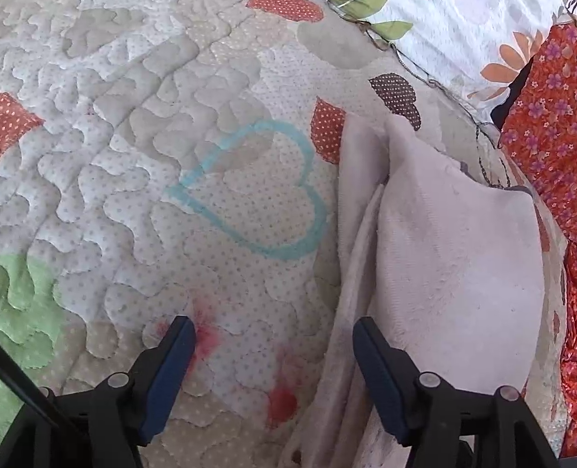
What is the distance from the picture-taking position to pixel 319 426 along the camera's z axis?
105 millimetres

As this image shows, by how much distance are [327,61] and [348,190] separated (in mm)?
143

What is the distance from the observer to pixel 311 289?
0.514 feet

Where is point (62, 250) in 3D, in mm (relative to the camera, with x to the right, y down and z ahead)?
(-99, 6, 100)

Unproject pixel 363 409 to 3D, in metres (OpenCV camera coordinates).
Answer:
(0.033, 0.075, 0.107)

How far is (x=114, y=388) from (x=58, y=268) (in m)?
0.066

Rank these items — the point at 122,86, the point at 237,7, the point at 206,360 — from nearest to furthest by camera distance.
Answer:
the point at 206,360
the point at 122,86
the point at 237,7

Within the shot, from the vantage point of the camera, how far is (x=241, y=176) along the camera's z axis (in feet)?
0.527

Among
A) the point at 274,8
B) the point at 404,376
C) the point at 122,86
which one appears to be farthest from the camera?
the point at 274,8

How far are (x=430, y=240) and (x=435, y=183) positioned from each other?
0.158 ft

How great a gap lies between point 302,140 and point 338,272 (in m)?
0.091

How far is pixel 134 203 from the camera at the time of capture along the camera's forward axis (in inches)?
4.97

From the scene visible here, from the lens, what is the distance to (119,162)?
12.8 centimetres

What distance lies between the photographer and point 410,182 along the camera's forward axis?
16.7cm

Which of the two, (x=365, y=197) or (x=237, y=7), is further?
(x=237, y=7)

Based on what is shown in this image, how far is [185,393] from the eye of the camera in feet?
0.347

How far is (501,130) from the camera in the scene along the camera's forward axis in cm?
43.4

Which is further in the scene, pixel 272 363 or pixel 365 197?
pixel 365 197

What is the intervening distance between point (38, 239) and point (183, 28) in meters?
0.177

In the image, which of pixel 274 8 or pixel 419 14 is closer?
pixel 274 8

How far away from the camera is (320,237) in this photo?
0.566 feet

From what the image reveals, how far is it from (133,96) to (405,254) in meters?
0.178

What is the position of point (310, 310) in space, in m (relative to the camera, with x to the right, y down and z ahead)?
(0.012, 0.041, 0.152)
